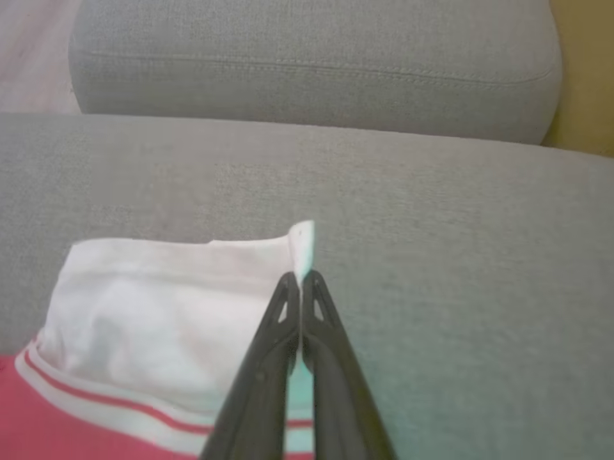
Ranking the spot at [210, 195] and the spot at [461, 291] by distance from the camera, which comes out farther?
Options: the spot at [461, 291] | the spot at [210, 195]
the spot at [210, 195]
Who's closer to the camera, the spot at [411, 276] or the spot at [134, 78]?
Options: the spot at [134, 78] | the spot at [411, 276]
the spot at [411, 276]
Say which is nearer to the lens: the spot at [44, 342] or the spot at [3, 295].
Options: the spot at [44, 342] | the spot at [3, 295]
the spot at [44, 342]
I want to know how far the spot at [503, 356] is from the camera.
Options: 0.155 metres | 0.087 metres
0.155 metres
Find the real distance, not the image one, between the spot at [210, 195] and the spot at [44, 342].
Options: 0.113 metres | 0.336 metres | 0.195 metres | 0.579 metres
0.113 metres
